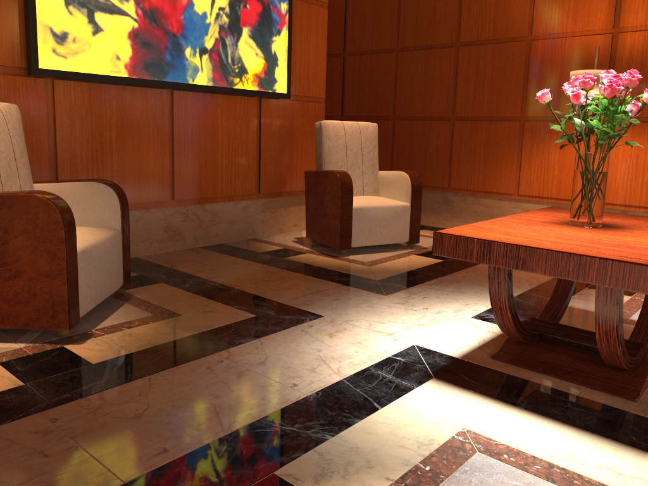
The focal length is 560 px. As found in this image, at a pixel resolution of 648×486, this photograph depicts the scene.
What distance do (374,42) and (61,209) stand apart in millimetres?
5398

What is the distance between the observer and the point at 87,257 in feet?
7.96

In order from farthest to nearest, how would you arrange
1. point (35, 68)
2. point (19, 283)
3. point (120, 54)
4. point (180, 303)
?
point (120, 54) > point (35, 68) > point (180, 303) > point (19, 283)

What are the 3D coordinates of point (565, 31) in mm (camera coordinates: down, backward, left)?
(-1825, -5408, -2328)

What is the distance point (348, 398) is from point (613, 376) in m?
0.97

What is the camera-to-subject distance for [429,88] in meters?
6.44

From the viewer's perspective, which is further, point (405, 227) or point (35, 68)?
point (405, 227)

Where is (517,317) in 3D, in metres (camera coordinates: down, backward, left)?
(0.36, -2.09, -0.72)

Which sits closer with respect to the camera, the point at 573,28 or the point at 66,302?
the point at 66,302

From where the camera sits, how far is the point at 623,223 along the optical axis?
231cm

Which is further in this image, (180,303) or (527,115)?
(527,115)

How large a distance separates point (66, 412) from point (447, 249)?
4.35 feet

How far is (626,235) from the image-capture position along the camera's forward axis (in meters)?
2.00

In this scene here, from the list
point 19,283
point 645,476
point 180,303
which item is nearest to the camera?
point 645,476

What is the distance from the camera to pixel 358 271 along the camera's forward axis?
3583mm

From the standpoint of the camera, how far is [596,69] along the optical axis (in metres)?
4.78

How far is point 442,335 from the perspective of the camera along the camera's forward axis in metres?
2.47

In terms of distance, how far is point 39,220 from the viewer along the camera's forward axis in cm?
220

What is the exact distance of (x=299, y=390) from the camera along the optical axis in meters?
1.90

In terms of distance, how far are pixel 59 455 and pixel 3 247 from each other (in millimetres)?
1056

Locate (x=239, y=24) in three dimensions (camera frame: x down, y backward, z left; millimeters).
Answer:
(-1418, -4065, 612)

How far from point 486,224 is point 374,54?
5.19m

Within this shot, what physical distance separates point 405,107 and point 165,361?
17.0ft
